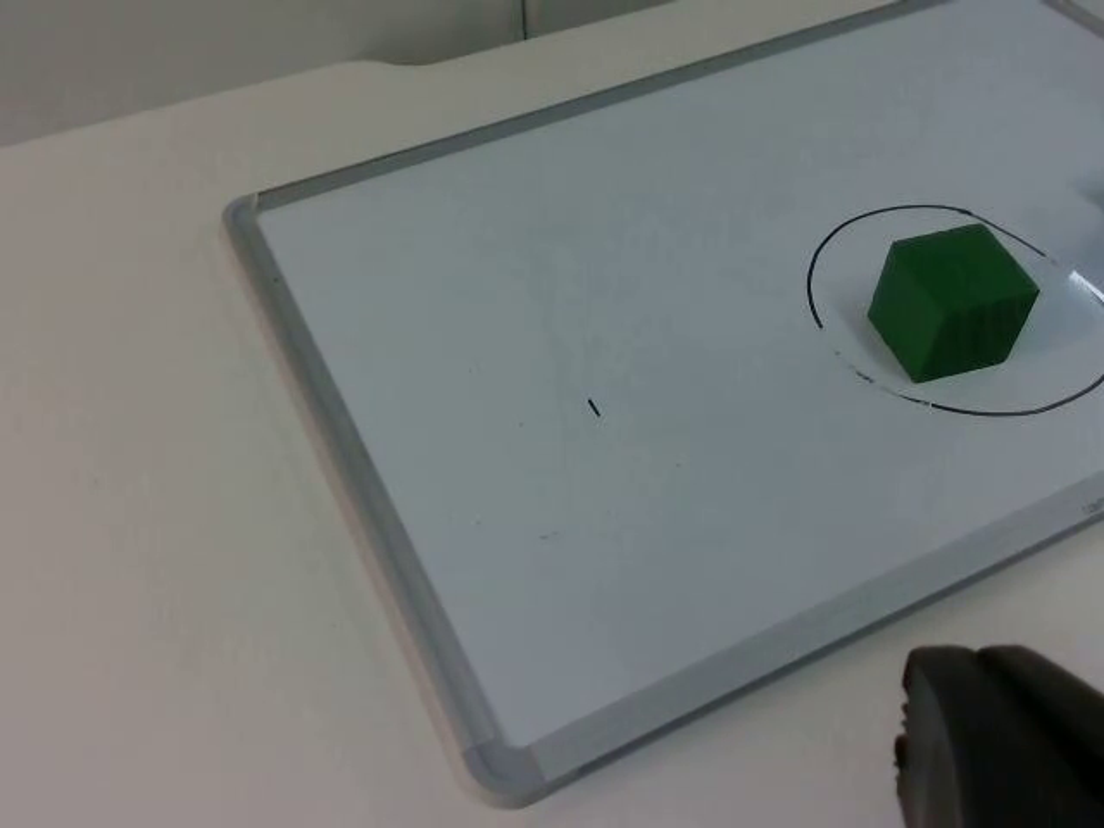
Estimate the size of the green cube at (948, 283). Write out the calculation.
Physical span ≈ 6.7 cm
Opposite edges: (937, 233), (969, 370)
Apparent span = √((969 - 937)² + (370 - 233)²) = 141 px
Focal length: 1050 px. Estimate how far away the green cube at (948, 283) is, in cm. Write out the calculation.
Depth = focal length · physical span / apparent span = 1050 · 6.7 / 141 = 49.9 cm
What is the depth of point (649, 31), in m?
0.746
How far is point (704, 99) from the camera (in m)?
0.676
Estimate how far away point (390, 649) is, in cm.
42.9
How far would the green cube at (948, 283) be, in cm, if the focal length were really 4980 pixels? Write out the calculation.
Depth = focal length · physical span / apparent span = 4980 · 6.7 / 141 = 236.6 cm
